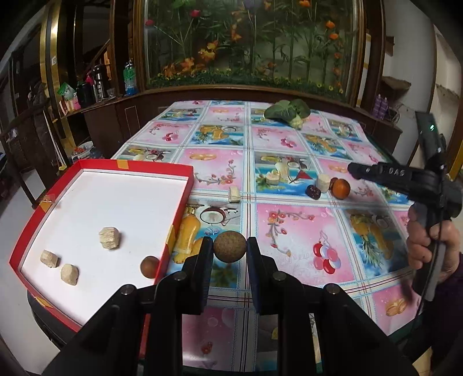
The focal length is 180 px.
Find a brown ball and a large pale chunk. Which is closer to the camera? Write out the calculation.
Brown ball: at (230, 245), depth: about 11.5 cm
Large pale chunk: at (110, 235), depth: about 16.8 cm
Depths: 11.5 < 16.8
Answer: brown ball
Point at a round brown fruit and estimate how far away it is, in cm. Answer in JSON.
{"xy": [341, 188], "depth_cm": 25.4}
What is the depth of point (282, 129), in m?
0.476
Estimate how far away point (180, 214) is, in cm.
22.0
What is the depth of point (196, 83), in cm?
118.7
